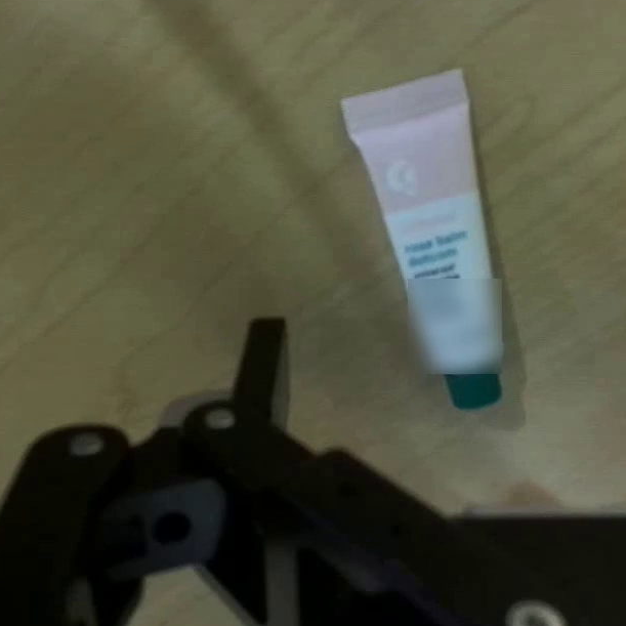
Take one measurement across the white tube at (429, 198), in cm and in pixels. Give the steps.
Physical size ≈ 7.0 cm
Endpoints: (400, 84), (485, 408)
Apparent size = √((485 - 400)² + (408 - 84)²) = 335 px
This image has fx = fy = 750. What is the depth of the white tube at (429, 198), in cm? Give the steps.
Distance from the camera = focal length · physical size / apparent size = 750 · 7.0 / 335 = 15.7 cm
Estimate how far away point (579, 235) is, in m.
0.16
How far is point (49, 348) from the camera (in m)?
0.16
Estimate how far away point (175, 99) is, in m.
0.15
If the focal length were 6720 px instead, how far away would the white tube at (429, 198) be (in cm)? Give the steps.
Distance from the camera = focal length · physical size / apparent size = 6720 · 7.0 / 335 = 140.4 cm
